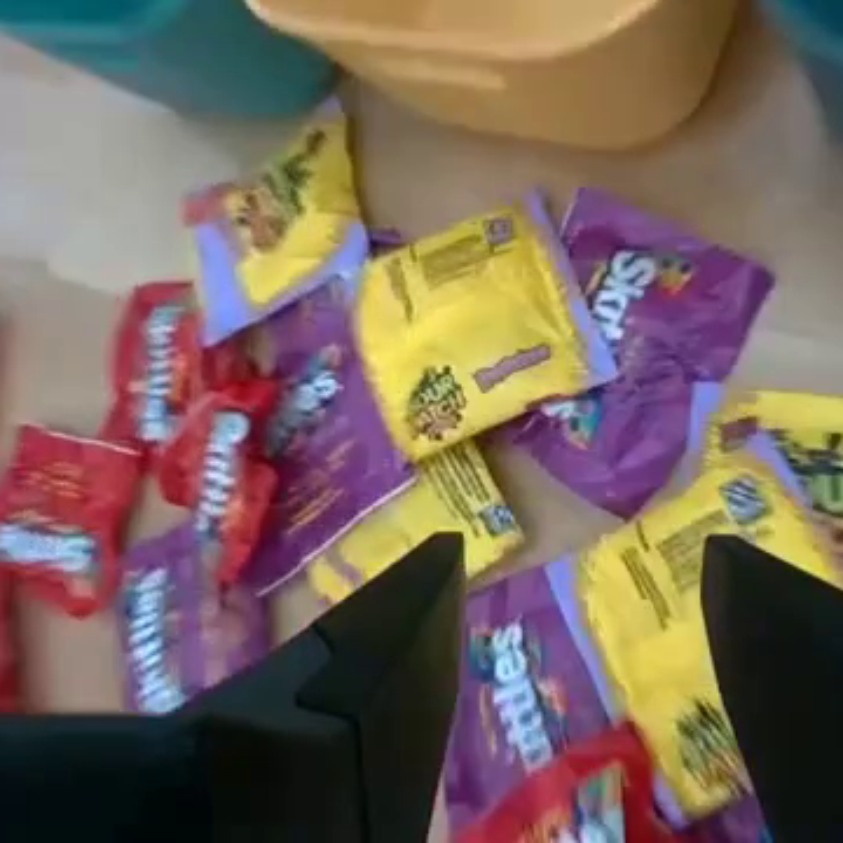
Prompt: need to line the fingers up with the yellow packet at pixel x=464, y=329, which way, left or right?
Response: That's left.

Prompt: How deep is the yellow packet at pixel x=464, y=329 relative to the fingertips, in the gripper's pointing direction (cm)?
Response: Something like 14.4 cm.

